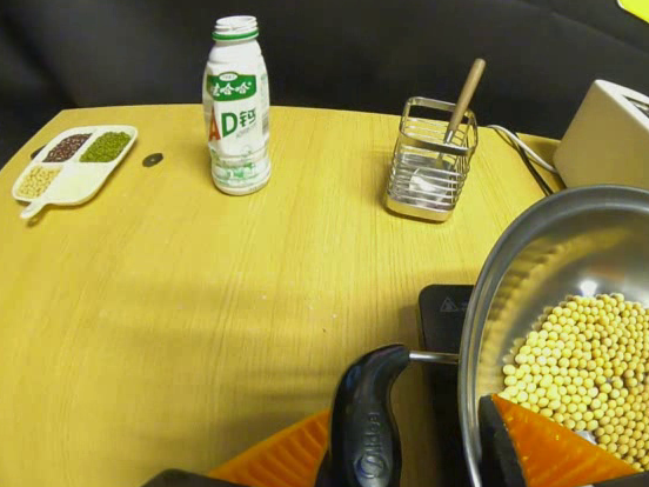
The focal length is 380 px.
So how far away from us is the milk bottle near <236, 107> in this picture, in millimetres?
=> 320 mm.
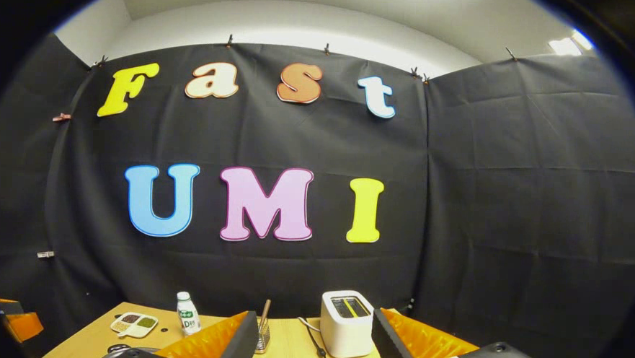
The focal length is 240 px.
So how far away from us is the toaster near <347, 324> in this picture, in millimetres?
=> 447 mm.
